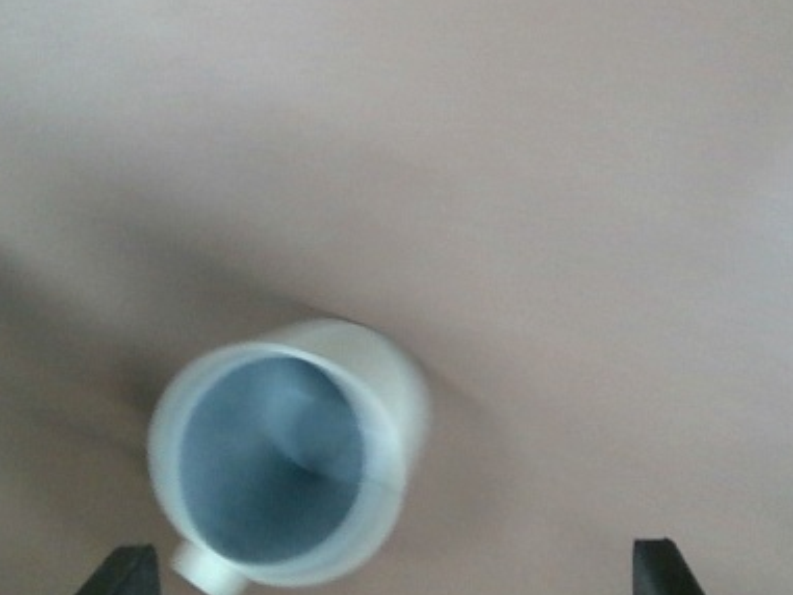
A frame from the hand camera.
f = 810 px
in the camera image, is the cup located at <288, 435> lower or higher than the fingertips The cup located at <288, 435> is higher in the camera image.
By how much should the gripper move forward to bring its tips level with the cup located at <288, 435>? The cup located at <288, 435> is 19.1 centimetres ahead.
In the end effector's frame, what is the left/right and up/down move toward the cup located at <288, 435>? Move the gripper 6.0 centimetres to the left and 4.0 centimetres down.
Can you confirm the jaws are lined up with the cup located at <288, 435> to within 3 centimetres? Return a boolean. false
